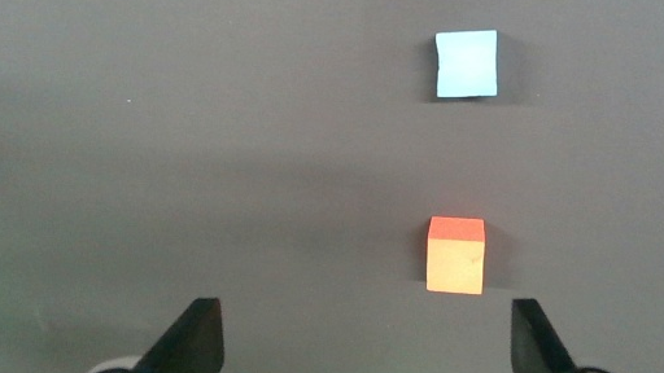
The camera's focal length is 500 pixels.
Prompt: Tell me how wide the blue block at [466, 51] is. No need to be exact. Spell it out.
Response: Six centimetres

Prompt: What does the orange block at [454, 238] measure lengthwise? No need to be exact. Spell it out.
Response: Eight centimetres

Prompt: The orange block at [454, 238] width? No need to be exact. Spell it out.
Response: Six centimetres

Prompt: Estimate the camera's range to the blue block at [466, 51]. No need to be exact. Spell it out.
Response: Forty-nine centimetres

